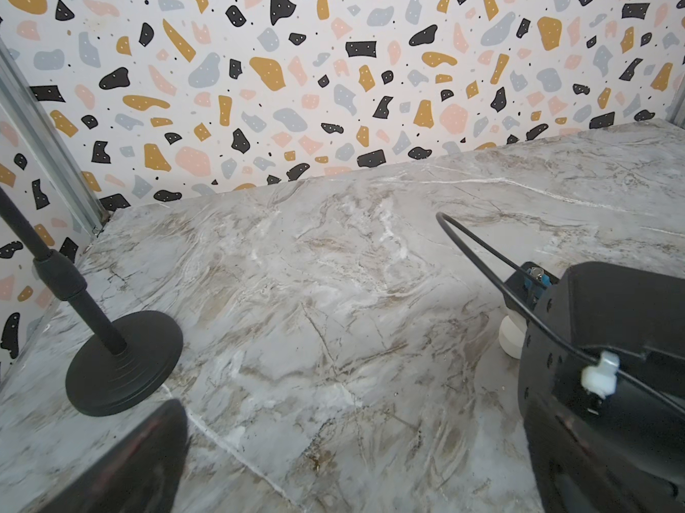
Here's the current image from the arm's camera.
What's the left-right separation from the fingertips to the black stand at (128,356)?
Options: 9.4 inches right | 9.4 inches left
9.4 inches left
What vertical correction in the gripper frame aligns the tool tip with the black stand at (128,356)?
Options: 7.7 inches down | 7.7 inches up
7.7 inches down
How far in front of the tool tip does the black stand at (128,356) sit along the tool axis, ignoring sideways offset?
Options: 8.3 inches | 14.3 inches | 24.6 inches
8.3 inches
